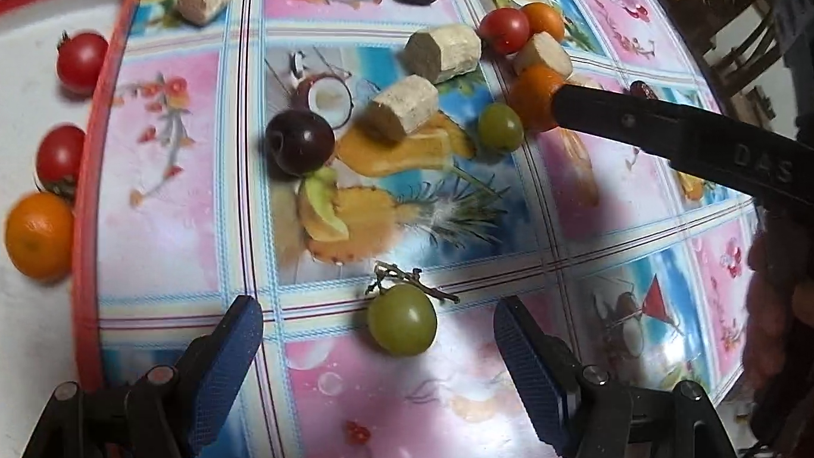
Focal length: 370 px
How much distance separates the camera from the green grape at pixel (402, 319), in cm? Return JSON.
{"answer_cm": 12.5}
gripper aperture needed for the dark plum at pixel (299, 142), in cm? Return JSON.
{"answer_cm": 2.9}
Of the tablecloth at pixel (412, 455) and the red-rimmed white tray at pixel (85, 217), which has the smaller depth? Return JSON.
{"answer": "red-rimmed white tray"}
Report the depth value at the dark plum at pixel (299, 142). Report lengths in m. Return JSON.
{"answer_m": 0.136}
